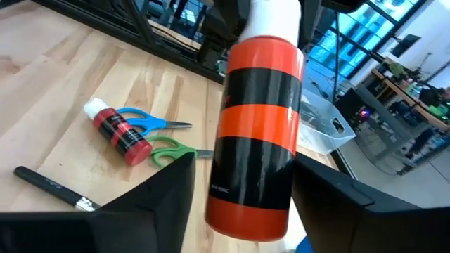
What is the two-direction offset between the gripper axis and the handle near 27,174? left 19.7 centimeters; down 6.4 centimeters
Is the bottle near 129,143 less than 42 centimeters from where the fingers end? yes
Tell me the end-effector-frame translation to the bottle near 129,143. left 12.3 centimeters; down 6.0 centimeters; forward 15.0 centimeters
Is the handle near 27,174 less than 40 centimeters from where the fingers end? yes
